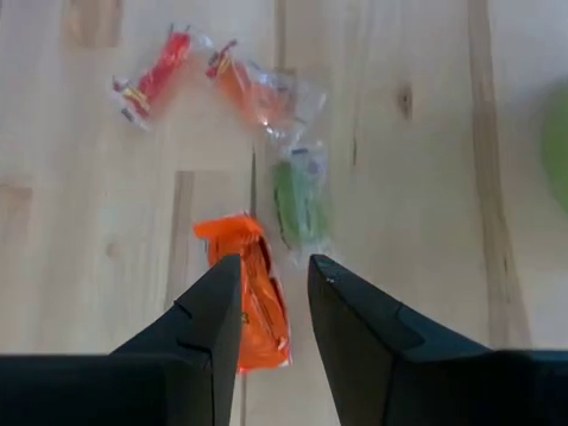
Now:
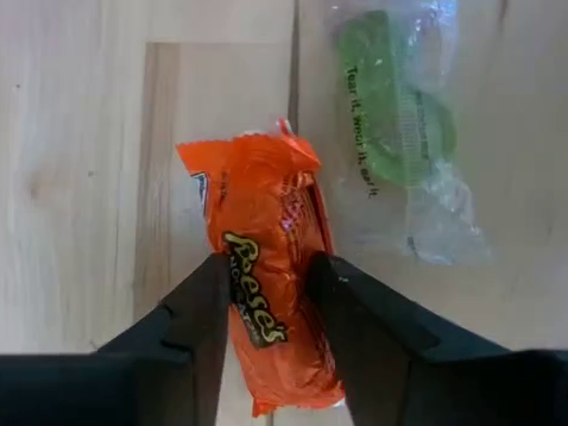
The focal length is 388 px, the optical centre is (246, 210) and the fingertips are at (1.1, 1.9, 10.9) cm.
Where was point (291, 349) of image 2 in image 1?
[254, 327]
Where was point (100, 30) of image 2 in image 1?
[153, 164]
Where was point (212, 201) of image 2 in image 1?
[211, 251]
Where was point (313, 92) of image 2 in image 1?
[259, 198]
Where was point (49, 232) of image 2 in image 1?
[116, 274]
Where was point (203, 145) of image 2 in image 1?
[207, 223]
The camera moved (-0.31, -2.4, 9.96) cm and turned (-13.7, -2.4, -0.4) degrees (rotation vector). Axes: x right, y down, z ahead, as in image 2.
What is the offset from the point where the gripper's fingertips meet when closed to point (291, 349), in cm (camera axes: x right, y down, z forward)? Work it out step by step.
Match in image 1: (254, 327)
Lens distortion: small
Corrected for the turn = (254, 327) rotated by (13.7, 2.4, 0.4) degrees = (269, 231)
Parallax in y = 231 - 349 = -118 px
Pixels from centre = 231 - 210 = 21 px
Depth = (focal length × move down - pixels from centre × move ahead) / parallax = (388 × (-2.4) - 21 × 9.96) / (-118) = (-931.2 - 209.16) / (-118) = -1140.36 / (-118) = 9.7 cm
Right of the camera = (x - centre x) × depth / focal length = (291 - 246) × 9.7 / 388 = 1.1 cm
Down from the camera = (y - centre y) × depth / focal length = (349 - 210) × 9.7 / 388 = 3.5 cm
From the fingertips = (right, down, depth) - fingertips = (1.1, 3.5, 9.7) - (1.1, 1.9, 10.9) = (0.0, 1.6, -1.2) cm
Would closing now pinch that exact spot? maybe
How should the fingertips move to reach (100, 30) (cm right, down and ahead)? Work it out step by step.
Match in image 1: (153, 164)
Lens distortion: small
Corrected for the turn = (153, 164) rotated by (13.7, 2.4, 0.4) degrees = (166, 66)
Parallax in x = 166 - 100 = 66 px
Pixels from centre = 166 - 246 = -80 px
Depth = (focal length × move right - pixels from centre × move ahead) / parallax = (388 × (-0.31) - (-80) × 9.96) / 66 = (-120.28 - (-796.8)) / 66 = 676.52 / 66 = 10.3 cm
Right of the camera = (x - centre x) × depth / focal length = (100 - 246) × 10.3 / 388 = -3.9 cm
Down from the camera = (y - centre y) × depth / focal length = (30 - 210) × 10.3 / 388 = -4.8 cm
From the fingertips = (right, down, depth) - fingertips = (-3.9, -4.8, 10.3) - (1.1, 1.9, 10.9) = (-5.0, -6.7, -0.6) cm
Would closing now pinch that exact spot? no
